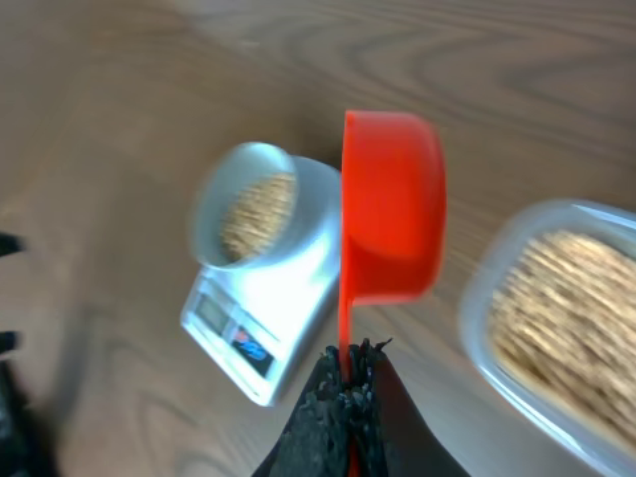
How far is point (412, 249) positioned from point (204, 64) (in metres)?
0.657

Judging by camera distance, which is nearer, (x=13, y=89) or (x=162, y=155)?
(x=162, y=155)

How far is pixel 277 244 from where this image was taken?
0.354 metres

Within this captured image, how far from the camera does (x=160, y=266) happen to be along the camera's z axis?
1.857ft

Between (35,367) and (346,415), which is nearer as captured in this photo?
(346,415)

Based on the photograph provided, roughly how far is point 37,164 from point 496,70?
0.954 metres

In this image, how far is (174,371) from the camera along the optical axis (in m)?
0.489

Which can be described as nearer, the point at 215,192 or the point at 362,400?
the point at 362,400

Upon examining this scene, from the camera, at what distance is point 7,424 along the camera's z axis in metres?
0.606

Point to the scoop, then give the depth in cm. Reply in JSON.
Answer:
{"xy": [392, 199], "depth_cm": 11.2}

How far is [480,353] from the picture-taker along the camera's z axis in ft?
0.786

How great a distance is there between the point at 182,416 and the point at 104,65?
778mm

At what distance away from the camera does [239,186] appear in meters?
0.430

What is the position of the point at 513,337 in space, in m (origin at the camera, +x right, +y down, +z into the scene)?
(0.115, 0.058, 0.246)

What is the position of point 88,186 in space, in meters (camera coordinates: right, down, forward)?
(-0.402, -0.092, 0.772)

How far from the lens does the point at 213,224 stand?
423 millimetres

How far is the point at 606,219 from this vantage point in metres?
0.224

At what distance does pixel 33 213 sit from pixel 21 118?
0.691 ft
